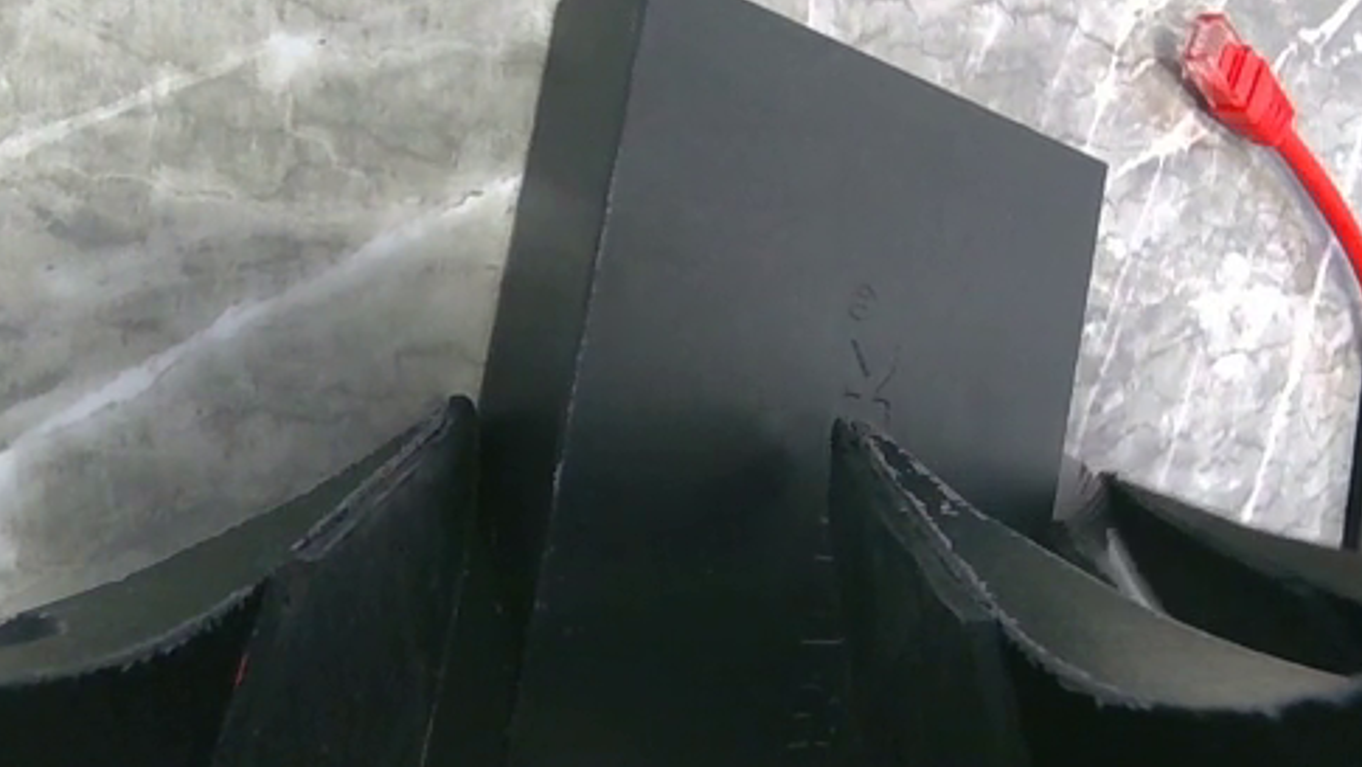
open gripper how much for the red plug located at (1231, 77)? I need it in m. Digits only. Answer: 0.015
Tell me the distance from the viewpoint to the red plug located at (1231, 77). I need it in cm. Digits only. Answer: 23.8
